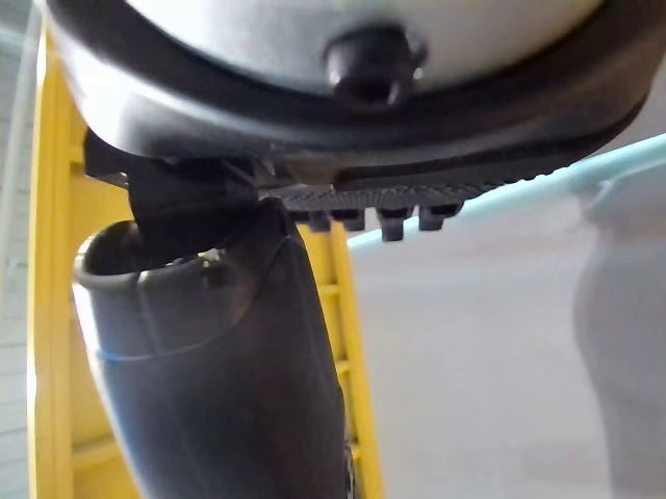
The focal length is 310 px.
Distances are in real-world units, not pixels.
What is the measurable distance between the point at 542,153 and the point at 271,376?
0.079 m

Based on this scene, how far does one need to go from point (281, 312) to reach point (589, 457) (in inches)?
23.67

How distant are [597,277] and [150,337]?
585 millimetres

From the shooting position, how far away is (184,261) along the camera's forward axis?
0.066 m

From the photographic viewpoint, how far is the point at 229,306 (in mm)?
69

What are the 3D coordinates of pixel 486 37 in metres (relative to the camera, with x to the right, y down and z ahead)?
(0.023, -0.034, 0.050)

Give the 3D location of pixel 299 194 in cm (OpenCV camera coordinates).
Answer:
(-1.1, -1.7, 8.8)

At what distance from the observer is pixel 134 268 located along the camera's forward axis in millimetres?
76

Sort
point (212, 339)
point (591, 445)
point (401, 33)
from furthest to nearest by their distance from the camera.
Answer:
1. point (591, 445)
2. point (212, 339)
3. point (401, 33)

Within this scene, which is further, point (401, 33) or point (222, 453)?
point (222, 453)

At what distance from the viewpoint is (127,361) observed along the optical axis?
2.75 inches

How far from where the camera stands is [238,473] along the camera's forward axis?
0.243 ft

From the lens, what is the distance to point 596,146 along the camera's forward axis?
0.065 m

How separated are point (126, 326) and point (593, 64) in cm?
10.2

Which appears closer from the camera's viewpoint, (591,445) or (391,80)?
(391,80)

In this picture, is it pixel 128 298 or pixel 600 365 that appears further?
pixel 600 365

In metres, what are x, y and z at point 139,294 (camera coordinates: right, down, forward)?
(-0.041, 0.008, 0.065)

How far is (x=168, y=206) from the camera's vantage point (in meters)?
0.075

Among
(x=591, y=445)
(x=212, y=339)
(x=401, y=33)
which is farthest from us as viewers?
(x=591, y=445)

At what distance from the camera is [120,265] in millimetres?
76

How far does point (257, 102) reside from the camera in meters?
0.057

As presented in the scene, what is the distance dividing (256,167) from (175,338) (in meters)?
0.043
